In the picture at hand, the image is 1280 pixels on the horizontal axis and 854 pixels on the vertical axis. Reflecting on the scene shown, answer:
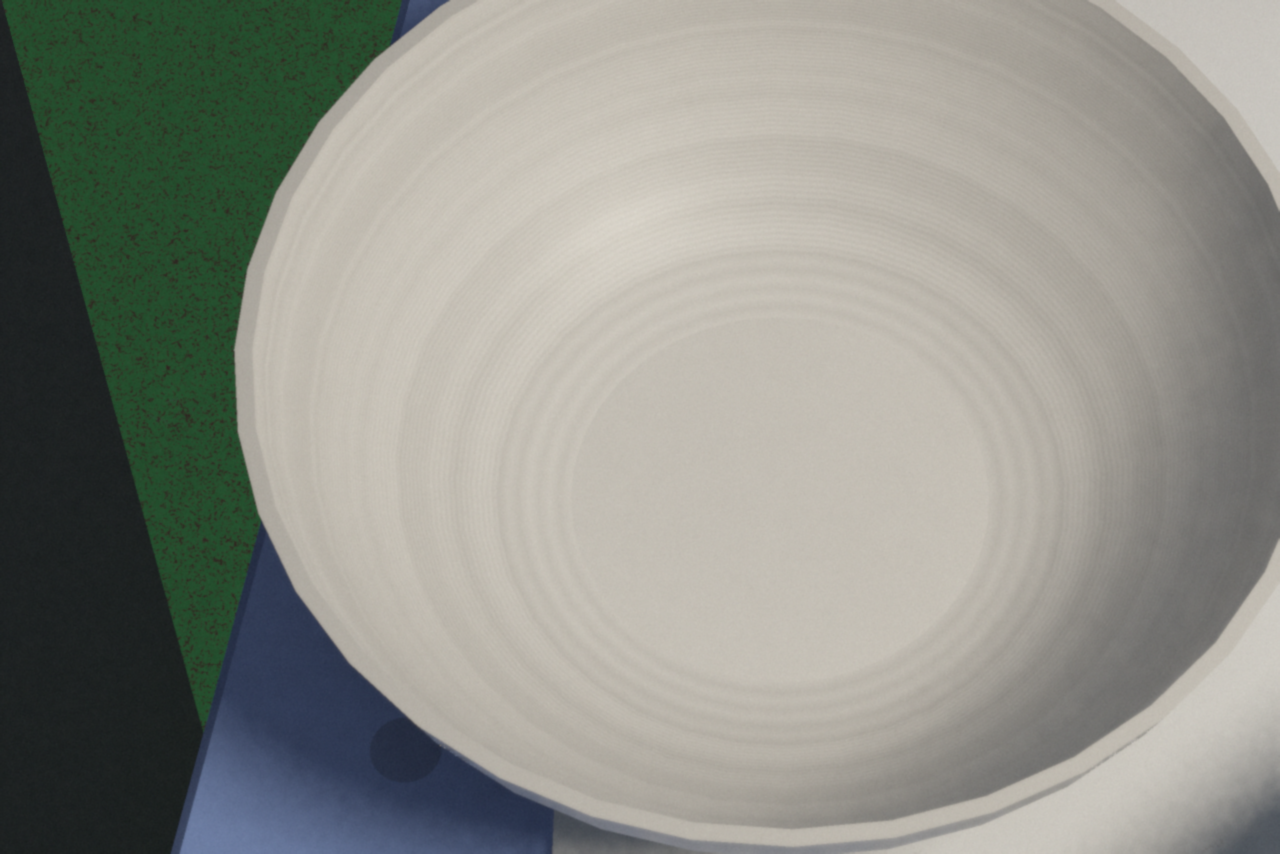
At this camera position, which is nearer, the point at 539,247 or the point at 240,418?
the point at 240,418

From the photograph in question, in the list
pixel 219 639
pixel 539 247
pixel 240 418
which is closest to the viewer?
pixel 240 418

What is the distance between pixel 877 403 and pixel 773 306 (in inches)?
1.11

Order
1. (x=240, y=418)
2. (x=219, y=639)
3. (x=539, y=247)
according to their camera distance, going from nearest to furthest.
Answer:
(x=240, y=418)
(x=539, y=247)
(x=219, y=639)

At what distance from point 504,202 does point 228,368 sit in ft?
3.514

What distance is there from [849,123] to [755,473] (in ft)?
0.229

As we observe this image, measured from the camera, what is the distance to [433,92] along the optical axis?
0.710 meters

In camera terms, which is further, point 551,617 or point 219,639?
point 219,639

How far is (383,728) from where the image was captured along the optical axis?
2.294ft

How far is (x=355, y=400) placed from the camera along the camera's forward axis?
699mm

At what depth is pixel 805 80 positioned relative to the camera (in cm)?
73.2

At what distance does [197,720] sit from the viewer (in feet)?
5.274

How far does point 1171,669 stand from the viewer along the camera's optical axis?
656 mm

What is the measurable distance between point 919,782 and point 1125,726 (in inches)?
1.97

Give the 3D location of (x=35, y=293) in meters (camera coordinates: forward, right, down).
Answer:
(1.269, -0.196, -0.043)

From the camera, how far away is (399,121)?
27.82 inches

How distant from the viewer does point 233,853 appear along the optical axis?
0.688 metres

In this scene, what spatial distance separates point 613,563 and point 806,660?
0.040 metres

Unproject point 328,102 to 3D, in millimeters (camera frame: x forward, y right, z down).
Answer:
(1856, -147, -154)

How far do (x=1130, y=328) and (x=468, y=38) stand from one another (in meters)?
0.131

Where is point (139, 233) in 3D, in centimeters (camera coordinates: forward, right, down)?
(182.1, -23.2, -9.0)

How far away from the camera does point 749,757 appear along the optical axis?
682 millimetres
